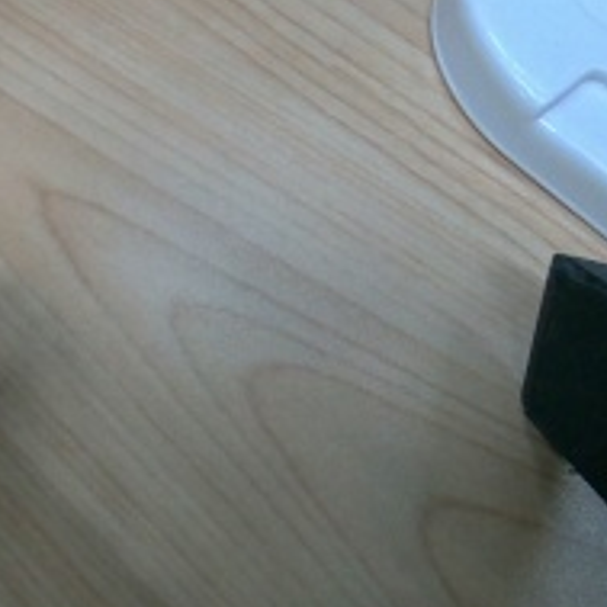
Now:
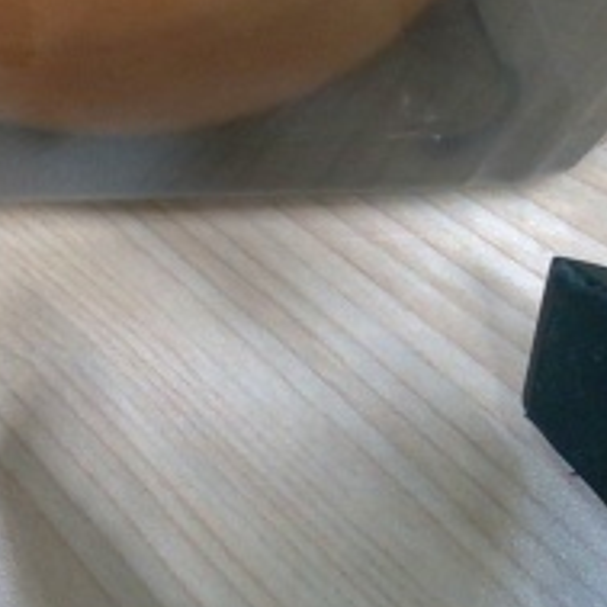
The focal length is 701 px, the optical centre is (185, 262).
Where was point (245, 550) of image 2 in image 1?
out of view
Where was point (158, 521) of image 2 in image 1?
out of view
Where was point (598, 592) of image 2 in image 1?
out of view
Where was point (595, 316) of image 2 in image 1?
on the gripper
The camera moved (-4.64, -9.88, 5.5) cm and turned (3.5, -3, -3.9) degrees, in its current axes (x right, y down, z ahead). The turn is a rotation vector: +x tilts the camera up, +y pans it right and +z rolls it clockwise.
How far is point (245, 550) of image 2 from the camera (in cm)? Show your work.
In image 1: out of view, so can't triangulate
Estimated depth ≈ 9.7 cm
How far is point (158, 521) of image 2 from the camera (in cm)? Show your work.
In image 1: out of view, so can't triangulate
Estimated depth ≈ 9.9 cm
